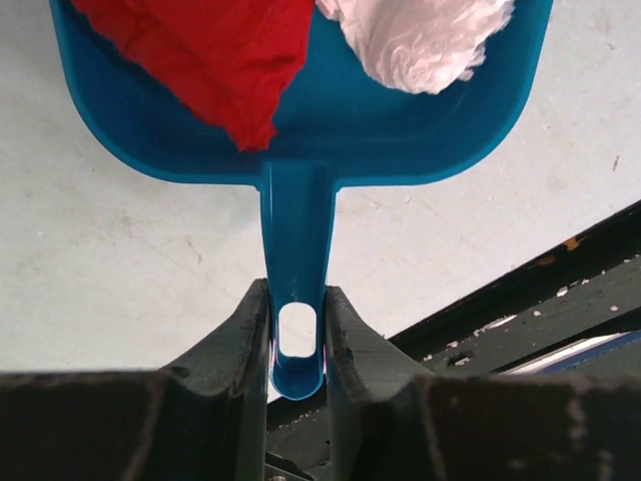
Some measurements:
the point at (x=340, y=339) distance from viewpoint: 9.2 cm
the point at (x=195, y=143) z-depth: 12.8 cm
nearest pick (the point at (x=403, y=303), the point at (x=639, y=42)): the point at (x=639, y=42)
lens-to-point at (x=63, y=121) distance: 15.5 cm
